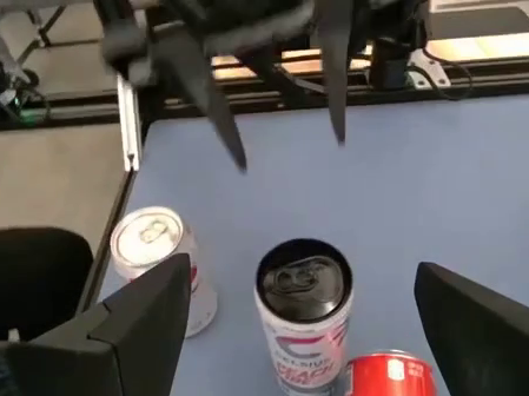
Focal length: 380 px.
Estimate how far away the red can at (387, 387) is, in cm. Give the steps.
Actual span ~ 6.3 cm
Edges: (345, 387), (434, 387)
Apparent span = 434 - 345 = 89 px
Depth = focal length * actual span / apparent span = 380 * 6.3 / 89 = 26.9 cm
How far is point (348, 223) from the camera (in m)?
0.440
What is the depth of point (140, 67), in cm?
22.4
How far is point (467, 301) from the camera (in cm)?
8.3
